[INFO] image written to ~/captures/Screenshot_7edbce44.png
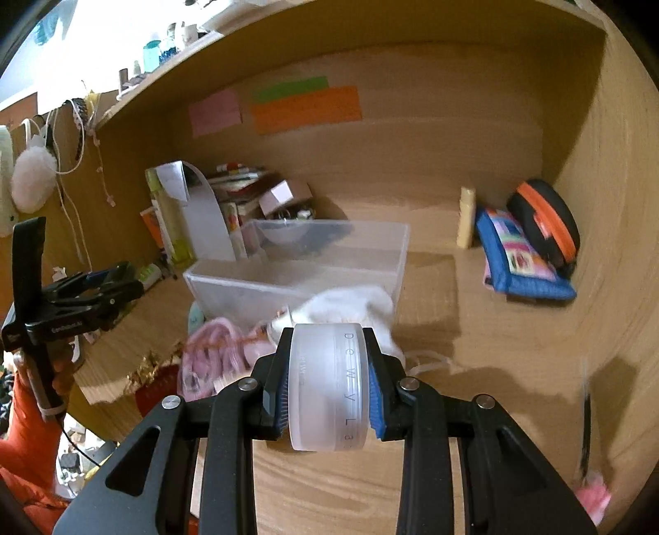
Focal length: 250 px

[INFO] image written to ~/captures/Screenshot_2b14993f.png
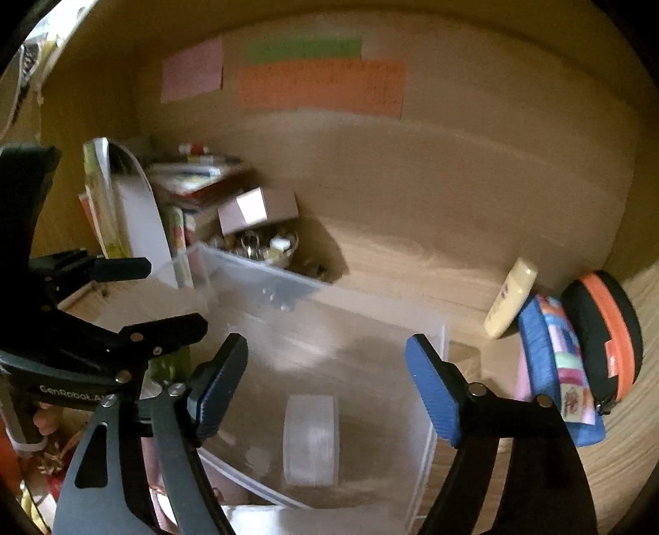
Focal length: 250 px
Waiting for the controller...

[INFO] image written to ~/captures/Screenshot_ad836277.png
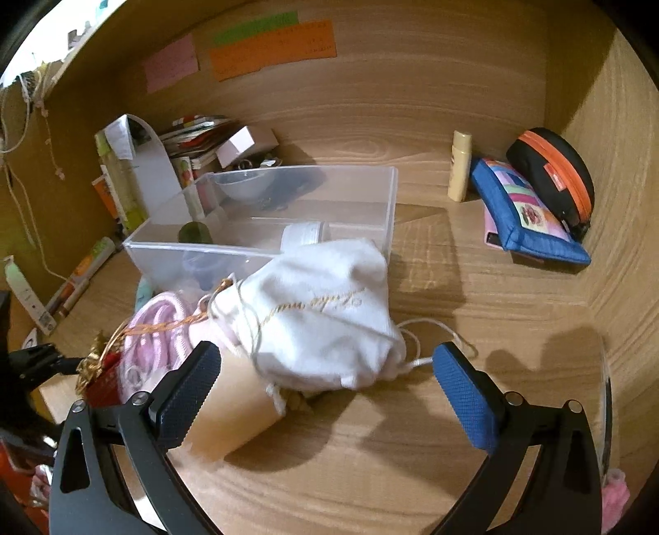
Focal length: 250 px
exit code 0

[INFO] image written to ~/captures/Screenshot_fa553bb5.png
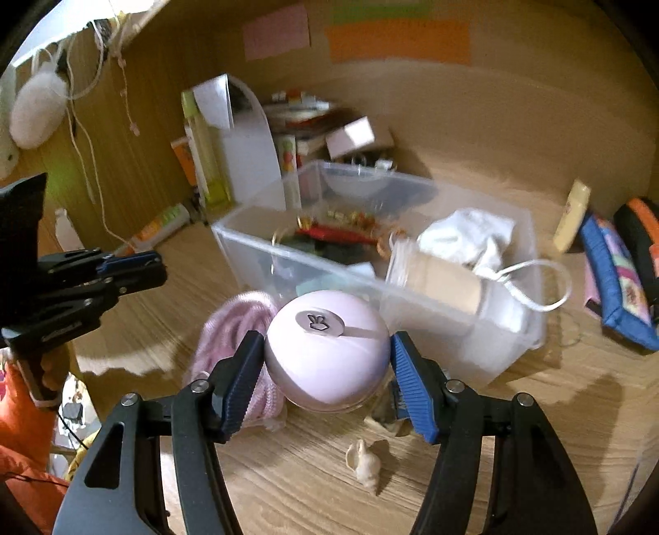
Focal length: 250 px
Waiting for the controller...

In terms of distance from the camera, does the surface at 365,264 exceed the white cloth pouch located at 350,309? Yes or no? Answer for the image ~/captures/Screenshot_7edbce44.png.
yes
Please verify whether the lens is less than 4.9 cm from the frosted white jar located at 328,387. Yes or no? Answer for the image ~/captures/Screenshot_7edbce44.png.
no
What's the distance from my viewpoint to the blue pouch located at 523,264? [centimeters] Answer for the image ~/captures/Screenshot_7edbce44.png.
23.3
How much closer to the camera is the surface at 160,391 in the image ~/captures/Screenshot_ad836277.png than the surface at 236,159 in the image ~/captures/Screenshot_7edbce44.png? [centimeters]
41.6
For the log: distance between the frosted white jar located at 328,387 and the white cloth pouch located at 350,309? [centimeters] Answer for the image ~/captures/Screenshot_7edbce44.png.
11.2
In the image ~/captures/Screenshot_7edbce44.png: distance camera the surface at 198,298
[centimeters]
31.0
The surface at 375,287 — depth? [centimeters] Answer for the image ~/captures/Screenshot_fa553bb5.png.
14.1
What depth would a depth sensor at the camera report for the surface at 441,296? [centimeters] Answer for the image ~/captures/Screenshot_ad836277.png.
20.8
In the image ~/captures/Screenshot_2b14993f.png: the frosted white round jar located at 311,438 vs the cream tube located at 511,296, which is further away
cream tube
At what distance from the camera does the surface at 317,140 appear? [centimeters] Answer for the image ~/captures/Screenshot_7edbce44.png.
41.1
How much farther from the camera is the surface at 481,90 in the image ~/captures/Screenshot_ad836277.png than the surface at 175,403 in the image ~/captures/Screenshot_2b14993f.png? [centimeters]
17.2
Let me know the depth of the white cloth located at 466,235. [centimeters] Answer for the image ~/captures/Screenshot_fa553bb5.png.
17.6
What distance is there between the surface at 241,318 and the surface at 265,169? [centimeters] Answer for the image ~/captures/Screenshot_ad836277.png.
21.5
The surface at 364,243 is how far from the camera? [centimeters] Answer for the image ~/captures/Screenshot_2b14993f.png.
31.5
